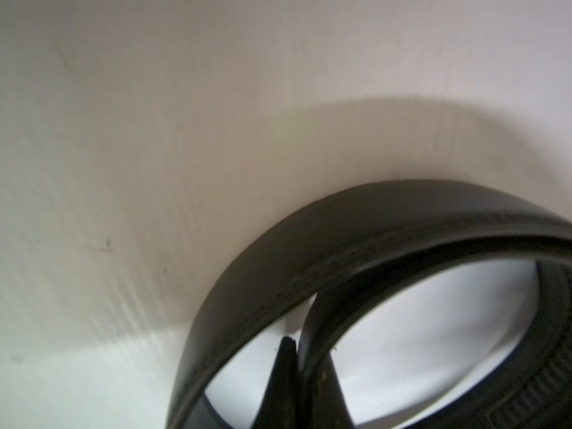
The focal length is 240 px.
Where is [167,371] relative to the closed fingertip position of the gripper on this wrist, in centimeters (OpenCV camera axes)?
(-5.5, 0.9, 0.5)

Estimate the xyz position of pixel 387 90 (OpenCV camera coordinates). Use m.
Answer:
(0.029, -0.033, 0.065)

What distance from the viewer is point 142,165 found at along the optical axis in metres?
0.067

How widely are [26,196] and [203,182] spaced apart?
0.140ft

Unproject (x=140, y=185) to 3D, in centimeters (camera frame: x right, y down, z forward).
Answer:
(-3.9, -0.7, 6.9)

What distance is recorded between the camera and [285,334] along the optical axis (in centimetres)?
10.1

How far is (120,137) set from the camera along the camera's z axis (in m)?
0.063

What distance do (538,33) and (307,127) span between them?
0.234 ft

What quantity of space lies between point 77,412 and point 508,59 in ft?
0.623

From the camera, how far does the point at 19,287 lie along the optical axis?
0.249ft

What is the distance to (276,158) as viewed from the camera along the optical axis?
2.78 inches

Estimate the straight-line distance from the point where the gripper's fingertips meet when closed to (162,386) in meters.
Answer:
0.060

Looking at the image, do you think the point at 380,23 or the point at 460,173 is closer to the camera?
the point at 380,23

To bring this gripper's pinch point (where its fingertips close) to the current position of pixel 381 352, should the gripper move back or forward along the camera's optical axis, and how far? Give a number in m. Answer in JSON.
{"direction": "forward", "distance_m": 0.025}

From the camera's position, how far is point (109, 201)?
69mm

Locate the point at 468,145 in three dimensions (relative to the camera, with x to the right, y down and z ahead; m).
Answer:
(0.060, -0.021, 0.075)

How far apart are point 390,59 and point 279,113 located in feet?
0.108

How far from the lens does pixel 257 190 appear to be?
7.4cm

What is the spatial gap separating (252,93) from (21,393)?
0.415 ft

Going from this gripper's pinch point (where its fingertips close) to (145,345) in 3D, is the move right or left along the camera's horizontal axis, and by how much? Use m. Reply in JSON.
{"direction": "left", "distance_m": 0.059}

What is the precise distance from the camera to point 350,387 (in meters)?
0.128

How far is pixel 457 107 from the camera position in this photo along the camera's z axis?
0.069 metres

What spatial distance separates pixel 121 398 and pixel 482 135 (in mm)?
163

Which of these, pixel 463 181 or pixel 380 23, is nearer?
pixel 380 23
